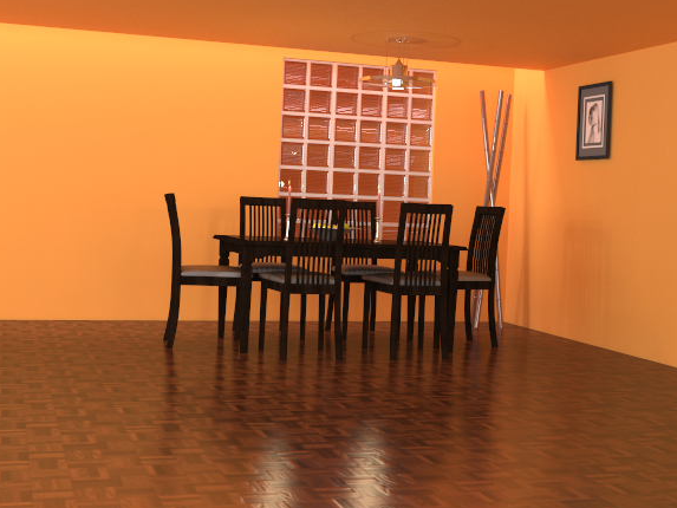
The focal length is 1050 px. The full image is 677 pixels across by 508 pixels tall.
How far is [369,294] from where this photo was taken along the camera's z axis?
5700mm

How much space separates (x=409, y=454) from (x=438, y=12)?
95.2 inches

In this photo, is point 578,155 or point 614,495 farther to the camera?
point 578,155

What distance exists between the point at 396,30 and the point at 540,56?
1154 mm

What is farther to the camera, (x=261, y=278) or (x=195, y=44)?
(x=195, y=44)

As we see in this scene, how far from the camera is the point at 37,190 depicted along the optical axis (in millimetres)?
6349

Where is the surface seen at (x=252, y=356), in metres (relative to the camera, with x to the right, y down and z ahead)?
(-0.43, 0.51, 5.28)

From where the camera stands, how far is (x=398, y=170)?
7.06 m

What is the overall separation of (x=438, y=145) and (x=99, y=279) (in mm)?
2421

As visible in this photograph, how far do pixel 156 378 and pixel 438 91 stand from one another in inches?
134

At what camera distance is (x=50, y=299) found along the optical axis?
6.41m

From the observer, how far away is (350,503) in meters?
2.77

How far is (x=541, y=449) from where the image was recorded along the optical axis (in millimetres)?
3482

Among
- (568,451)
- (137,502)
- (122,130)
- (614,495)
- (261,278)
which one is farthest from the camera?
(122,130)

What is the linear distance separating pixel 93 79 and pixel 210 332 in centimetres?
173

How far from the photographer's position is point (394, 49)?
20.3ft

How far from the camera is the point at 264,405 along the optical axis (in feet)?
13.2

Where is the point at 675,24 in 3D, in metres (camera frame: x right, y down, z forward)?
(1.63, -1.11, 5.00)

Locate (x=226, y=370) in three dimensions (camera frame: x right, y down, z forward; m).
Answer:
(-0.51, 0.53, 4.82)

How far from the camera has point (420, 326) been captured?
5.80m

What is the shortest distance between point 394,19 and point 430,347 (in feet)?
6.01

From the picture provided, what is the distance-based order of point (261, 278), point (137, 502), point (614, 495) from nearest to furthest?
point (137, 502) < point (614, 495) < point (261, 278)

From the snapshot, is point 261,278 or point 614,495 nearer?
point 614,495
